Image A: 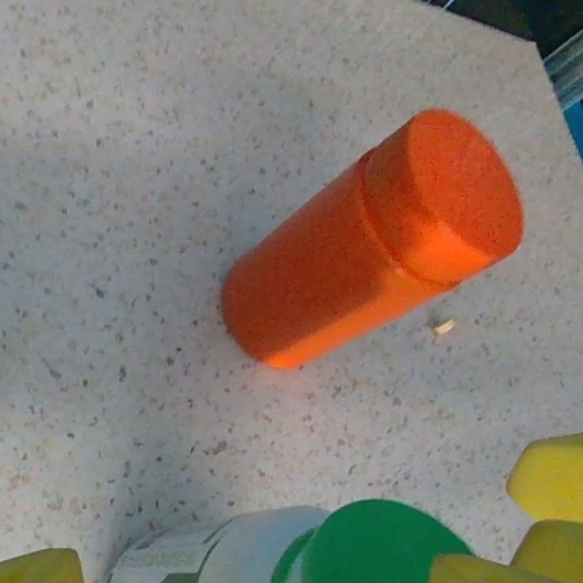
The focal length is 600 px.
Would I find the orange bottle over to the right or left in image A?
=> right
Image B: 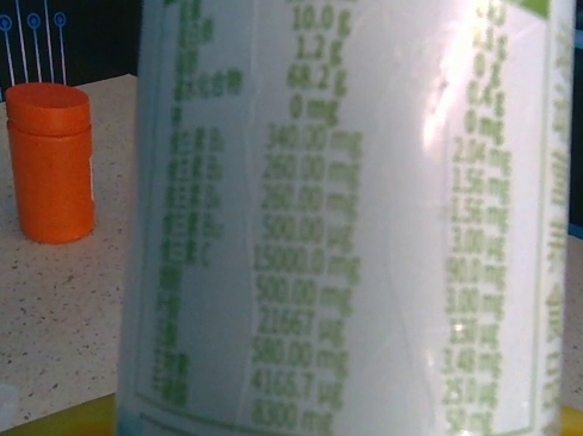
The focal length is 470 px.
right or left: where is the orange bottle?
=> left
